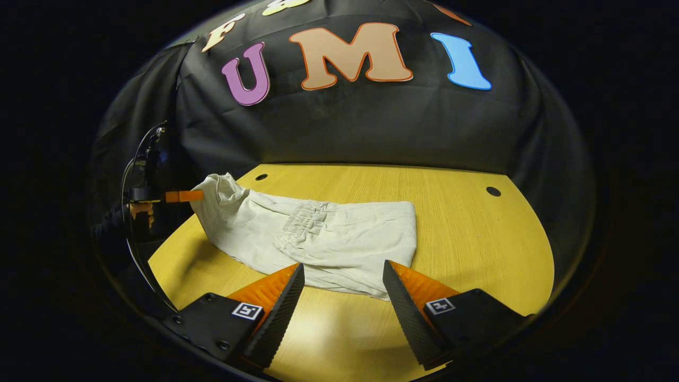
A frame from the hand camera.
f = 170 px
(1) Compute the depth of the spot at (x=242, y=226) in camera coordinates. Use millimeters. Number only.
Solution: 395
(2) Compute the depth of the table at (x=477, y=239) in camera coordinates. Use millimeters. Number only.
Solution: 264
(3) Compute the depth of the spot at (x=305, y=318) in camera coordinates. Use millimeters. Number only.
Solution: 195
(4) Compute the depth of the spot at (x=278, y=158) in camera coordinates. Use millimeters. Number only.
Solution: 706
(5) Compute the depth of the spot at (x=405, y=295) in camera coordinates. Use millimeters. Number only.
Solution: 87
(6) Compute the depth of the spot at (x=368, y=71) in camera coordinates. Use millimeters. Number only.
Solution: 386
